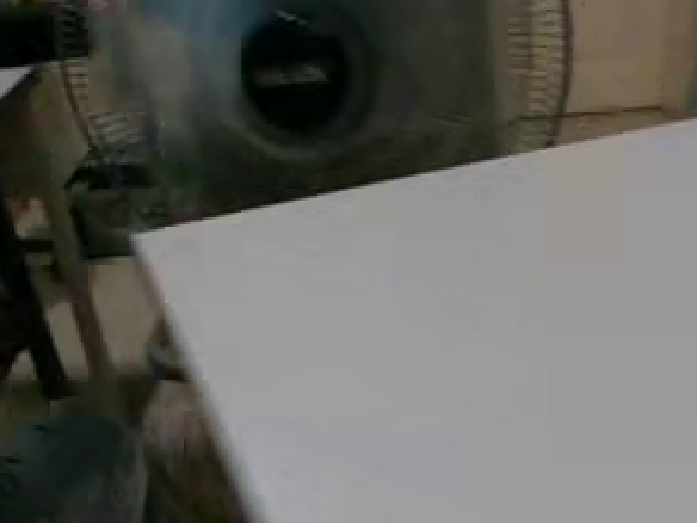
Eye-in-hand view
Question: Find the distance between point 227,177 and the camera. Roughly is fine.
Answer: ~89 centimeters

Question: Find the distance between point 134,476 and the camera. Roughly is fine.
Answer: ~10 centimeters

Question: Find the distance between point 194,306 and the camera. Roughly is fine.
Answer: ~45 centimeters

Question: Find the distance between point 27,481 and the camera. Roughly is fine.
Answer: ~8 centimeters

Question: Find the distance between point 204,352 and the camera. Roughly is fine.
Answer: ~41 centimeters

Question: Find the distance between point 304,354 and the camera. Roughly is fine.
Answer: ~40 centimeters

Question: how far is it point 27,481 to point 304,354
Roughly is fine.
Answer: ~32 centimeters

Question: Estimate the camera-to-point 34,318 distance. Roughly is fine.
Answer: ~92 centimeters

